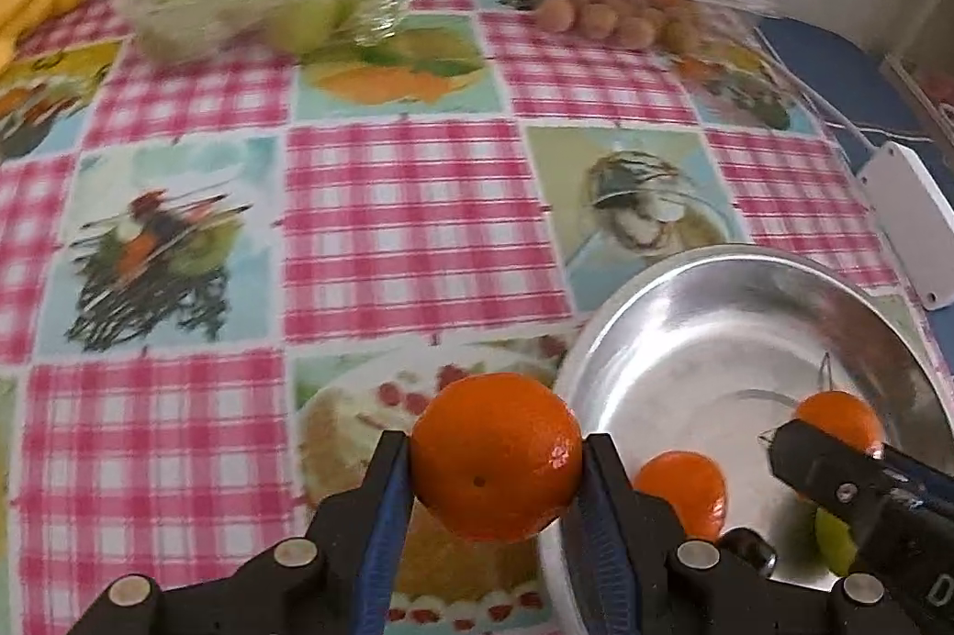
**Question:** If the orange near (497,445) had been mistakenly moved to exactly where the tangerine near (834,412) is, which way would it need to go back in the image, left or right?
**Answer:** left

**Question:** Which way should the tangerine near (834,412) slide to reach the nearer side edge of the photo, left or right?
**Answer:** right

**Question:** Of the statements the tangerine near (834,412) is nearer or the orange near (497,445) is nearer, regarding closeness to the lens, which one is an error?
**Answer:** the tangerine is nearer

